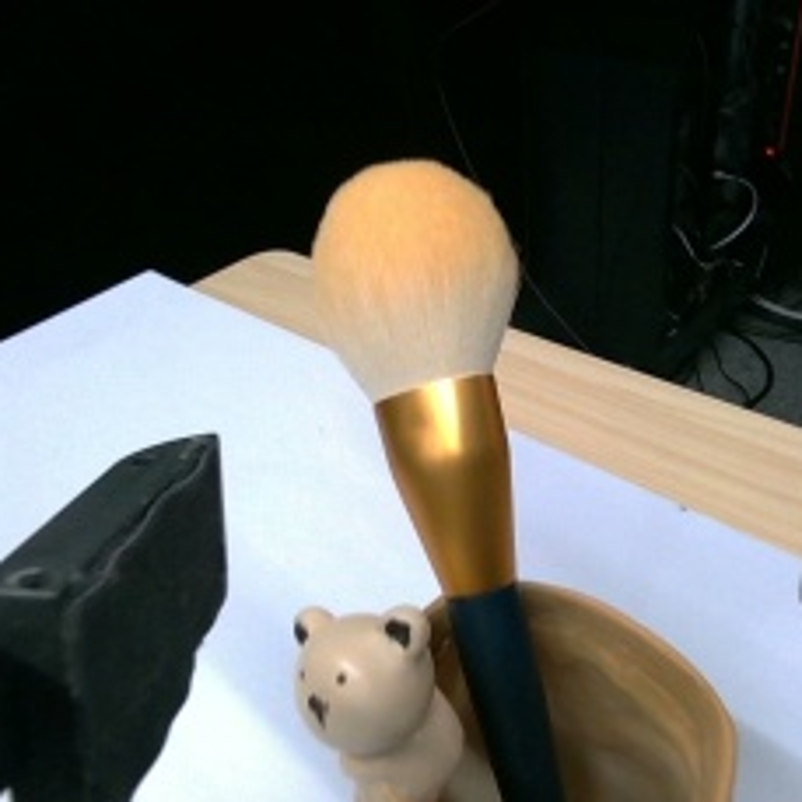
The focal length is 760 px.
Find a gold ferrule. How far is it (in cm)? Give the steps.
Pixel: (443, 432)
Edges: (431, 382), (483, 590)
Size in pixels = sqrt((483 - 431)^2 + (590 - 382)^2) = 214 px
True size ≈ 4.6 cm
Depth = focal length * true size / size in pixels = 760 * 4.6 / 214 = 16.3 cm
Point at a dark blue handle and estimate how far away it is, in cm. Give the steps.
Pixel: (488, 628)
Edges: (482, 727), (546, 709)
Size in pixels = sqrt((546 - 482)^2 + (727 - 709)^2) = 66 px
True size ≈ 1.4 cm
Depth = focal length * true size / size in pixels = 760 * 1.4 / 66 = 16.1 cm
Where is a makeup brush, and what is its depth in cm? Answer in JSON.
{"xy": [411, 246], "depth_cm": 15.8}
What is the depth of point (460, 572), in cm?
16.4
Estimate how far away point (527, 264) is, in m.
1.45
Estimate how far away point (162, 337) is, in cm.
45.1
